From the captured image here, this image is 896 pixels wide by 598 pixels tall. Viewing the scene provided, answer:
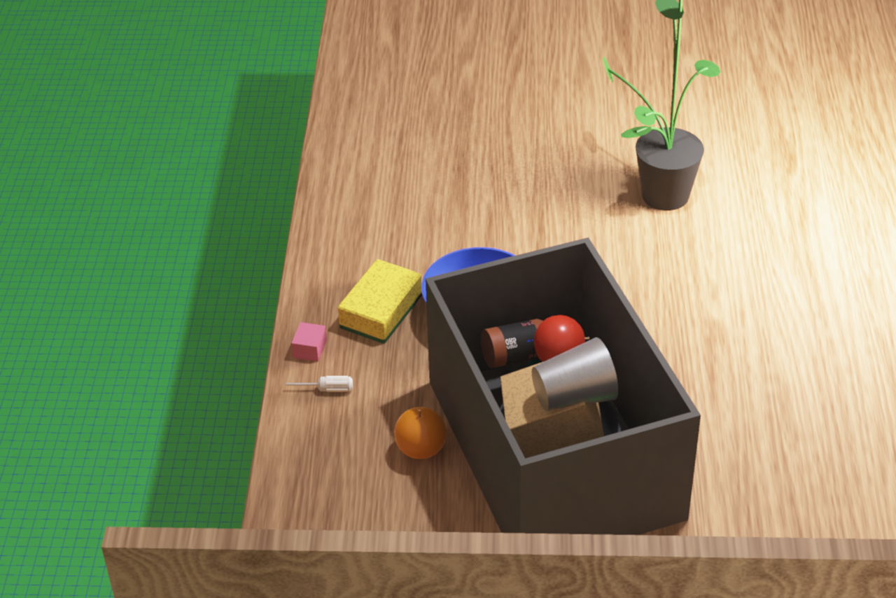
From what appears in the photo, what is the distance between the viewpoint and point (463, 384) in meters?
1.863

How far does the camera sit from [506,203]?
2275 millimetres

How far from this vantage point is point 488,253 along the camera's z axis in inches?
84.05

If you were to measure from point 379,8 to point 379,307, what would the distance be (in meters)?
0.717

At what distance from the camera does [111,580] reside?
1312 mm

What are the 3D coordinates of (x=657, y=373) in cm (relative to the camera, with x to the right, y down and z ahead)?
(22.6, 8.0, 182.8)

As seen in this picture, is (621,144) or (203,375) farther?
(203,375)

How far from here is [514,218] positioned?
2.253m

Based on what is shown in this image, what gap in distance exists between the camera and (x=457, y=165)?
7.665ft

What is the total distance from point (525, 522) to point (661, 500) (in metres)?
0.161

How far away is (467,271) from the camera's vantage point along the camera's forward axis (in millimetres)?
1924

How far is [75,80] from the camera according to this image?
3551mm

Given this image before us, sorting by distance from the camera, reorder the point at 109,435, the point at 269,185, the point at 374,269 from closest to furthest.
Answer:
1. the point at 374,269
2. the point at 109,435
3. the point at 269,185

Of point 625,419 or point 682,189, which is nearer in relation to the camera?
point 625,419

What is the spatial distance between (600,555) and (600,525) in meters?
0.558

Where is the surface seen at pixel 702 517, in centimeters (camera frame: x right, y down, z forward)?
(28.1, 24.2, 187.3)

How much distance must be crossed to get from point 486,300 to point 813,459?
41.6cm
